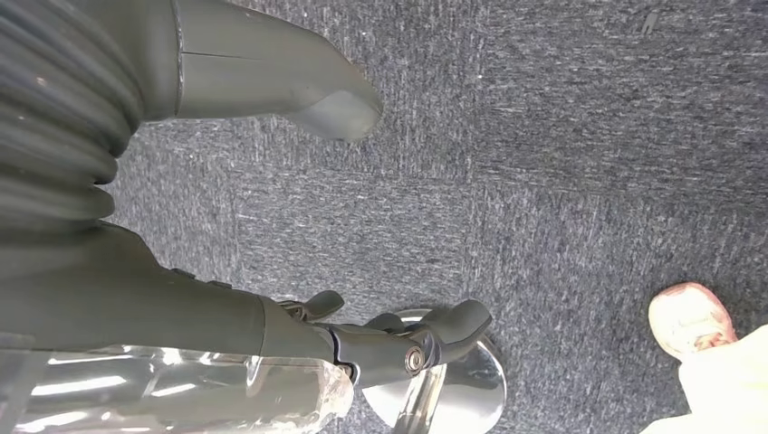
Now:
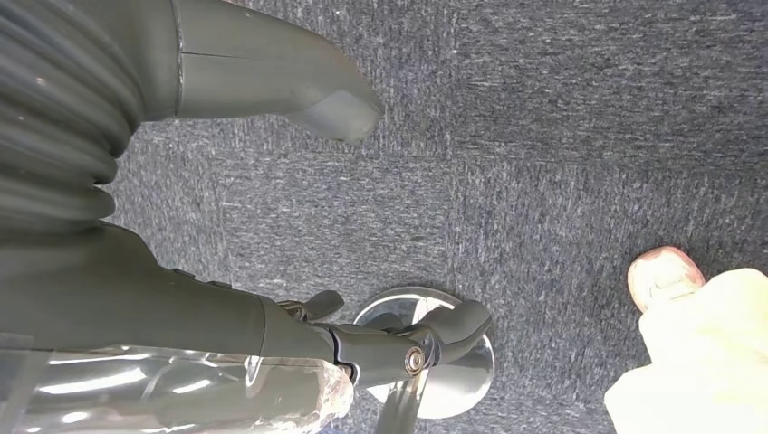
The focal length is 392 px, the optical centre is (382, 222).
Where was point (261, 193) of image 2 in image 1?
[277, 207]
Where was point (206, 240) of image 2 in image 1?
[220, 251]
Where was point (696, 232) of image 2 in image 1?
[723, 270]
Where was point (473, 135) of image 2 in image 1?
[494, 160]
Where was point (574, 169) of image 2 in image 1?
[597, 199]
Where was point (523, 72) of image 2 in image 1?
[548, 100]
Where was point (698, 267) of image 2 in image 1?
[724, 305]
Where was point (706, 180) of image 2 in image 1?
[735, 217]
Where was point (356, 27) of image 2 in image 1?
[381, 49]
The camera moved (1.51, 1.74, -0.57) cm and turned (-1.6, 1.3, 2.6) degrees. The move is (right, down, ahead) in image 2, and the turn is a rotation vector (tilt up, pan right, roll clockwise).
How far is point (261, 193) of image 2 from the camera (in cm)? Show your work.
Same point in image 1: (277, 207)
Lens distortion: small
Corrected for the turn = (277, 207) rotated by (1.6, -1.3, -2.6) degrees = (266, 201)
Disparity in y = 201 − 193 = 8 px, too small to triangulate
Depth by eye ≈ 82.9 cm
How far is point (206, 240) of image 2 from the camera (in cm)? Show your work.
Same point in image 1: (220, 251)
Lens distortion: small
Corrected for the turn = (220, 251) rotated by (1.6, -1.3, -2.6) degrees = (211, 248)
Disparity in y = 248 − 240 = 8 px, too small to triangulate
Depth by eye ≈ 91.5 cm
